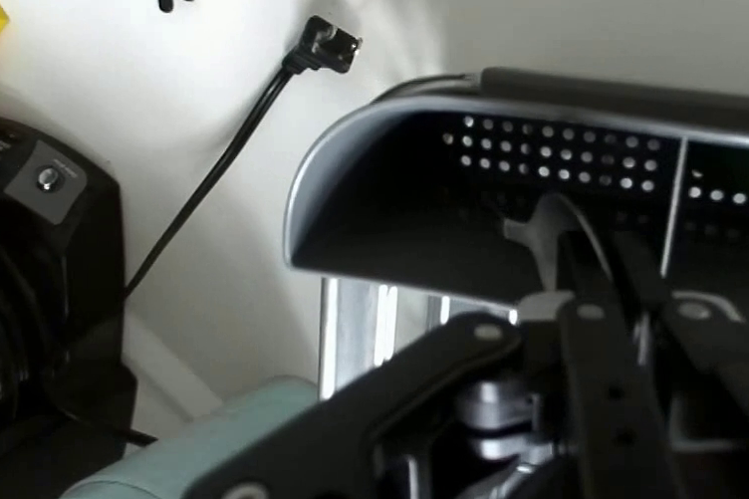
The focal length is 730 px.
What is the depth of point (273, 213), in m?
0.384
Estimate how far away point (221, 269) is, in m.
0.400
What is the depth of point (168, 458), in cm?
30.7
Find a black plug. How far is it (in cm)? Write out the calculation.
Position in the image: (326, 48)
Edge pixels: (299, 40), (348, 68)
Size in the image = √((348 - 299)² + (68 - 40)²) = 56 px
True size ≈ 2.5 cm
Depth = focal length · true size / size in the image = 730 · 2.5 / 56 = 32.6 cm
